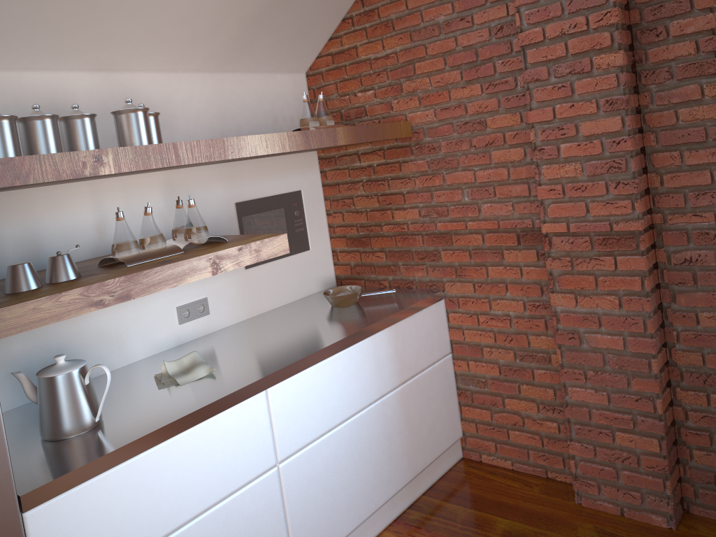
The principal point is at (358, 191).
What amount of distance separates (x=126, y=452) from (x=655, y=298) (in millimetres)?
1915

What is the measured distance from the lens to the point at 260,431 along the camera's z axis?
212cm

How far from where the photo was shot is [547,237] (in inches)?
99.1

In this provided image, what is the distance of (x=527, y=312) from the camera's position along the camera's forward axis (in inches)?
109

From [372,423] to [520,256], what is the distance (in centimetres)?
96

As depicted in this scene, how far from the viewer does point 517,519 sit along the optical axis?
8.35ft

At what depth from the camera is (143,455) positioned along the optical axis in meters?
1.79

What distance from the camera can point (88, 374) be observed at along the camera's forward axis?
1896 millimetres

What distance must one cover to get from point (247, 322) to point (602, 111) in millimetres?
1821

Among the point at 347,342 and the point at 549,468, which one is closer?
the point at 347,342

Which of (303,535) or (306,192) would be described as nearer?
(303,535)

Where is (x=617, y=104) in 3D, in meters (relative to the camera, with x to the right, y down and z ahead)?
(0.96, -0.32, 2.27)

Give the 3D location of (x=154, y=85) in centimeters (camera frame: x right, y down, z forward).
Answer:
(-89, -46, 270)

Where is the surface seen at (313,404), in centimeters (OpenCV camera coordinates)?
(-17, 80, 232)

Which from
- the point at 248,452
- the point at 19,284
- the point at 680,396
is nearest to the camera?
the point at 19,284

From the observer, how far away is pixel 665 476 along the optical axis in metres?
2.35

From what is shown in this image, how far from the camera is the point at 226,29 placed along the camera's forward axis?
275 cm

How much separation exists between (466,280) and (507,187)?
1.72 ft

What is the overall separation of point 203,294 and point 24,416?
89 cm

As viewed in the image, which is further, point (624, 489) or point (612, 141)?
point (624, 489)

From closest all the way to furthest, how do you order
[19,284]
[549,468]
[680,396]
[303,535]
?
[19,284], [303,535], [680,396], [549,468]

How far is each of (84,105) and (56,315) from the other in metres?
1.06

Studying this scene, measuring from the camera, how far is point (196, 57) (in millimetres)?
2786
